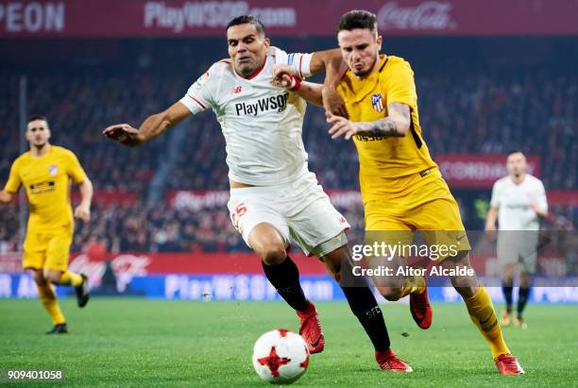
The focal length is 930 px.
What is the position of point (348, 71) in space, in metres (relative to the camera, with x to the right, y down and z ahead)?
(0.43, -0.89, 6.75)

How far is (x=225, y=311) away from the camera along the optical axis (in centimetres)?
1717

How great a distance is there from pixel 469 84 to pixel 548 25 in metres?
4.97

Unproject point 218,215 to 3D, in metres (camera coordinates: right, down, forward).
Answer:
(-1.96, 0.60, 25.98)

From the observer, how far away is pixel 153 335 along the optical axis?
11102 mm

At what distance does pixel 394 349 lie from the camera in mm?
9109

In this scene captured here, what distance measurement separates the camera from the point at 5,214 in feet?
78.4

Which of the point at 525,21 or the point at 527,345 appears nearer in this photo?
the point at 527,345

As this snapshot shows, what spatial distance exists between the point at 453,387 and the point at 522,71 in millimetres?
30010

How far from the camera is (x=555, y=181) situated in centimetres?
2903

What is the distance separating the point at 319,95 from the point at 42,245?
6231 millimetres

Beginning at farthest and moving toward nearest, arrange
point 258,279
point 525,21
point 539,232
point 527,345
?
1. point 525,21
2. point 258,279
3. point 539,232
4. point 527,345

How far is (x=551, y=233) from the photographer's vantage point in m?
20.7

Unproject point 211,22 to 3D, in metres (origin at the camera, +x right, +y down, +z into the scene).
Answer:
(-2.45, -5.40, 29.39)

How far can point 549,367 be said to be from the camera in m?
7.12

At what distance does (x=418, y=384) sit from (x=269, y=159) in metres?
2.21

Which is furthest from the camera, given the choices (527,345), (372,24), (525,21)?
(525,21)

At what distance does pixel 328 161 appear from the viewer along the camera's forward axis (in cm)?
2983

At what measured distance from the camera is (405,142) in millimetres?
6684

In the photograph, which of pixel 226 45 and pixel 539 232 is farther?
pixel 226 45

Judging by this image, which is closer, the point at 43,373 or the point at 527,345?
the point at 43,373

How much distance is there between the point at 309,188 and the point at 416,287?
1157mm

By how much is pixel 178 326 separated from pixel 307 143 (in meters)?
18.7
